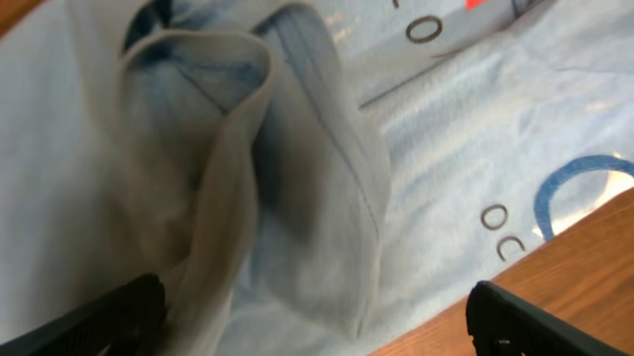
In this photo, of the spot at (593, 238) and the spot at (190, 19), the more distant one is the spot at (593, 238).
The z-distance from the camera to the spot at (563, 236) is 17.6 cm.
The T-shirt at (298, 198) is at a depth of 11.7 cm.
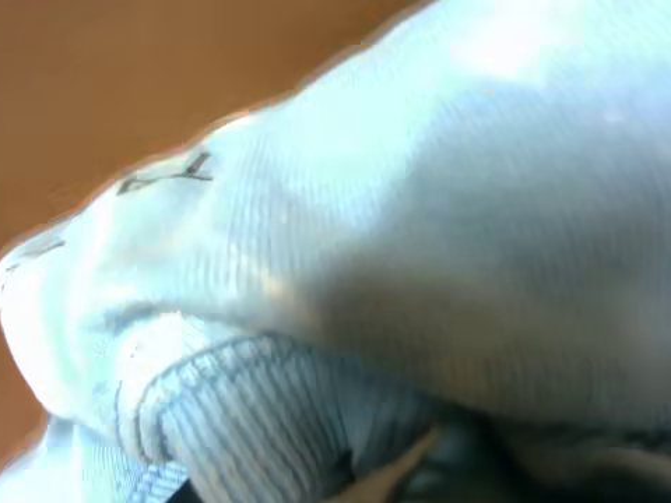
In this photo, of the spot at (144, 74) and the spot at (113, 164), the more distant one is the spot at (113, 164).
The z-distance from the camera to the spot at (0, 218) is 45.8 cm.
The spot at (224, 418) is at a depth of 6.4 cm.
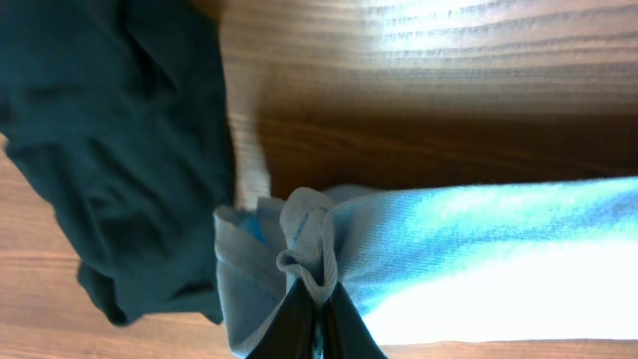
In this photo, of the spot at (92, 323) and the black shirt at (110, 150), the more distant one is the spot at (92, 323).
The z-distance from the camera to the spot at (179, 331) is 35.6 cm.
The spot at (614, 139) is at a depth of 23.0 cm.
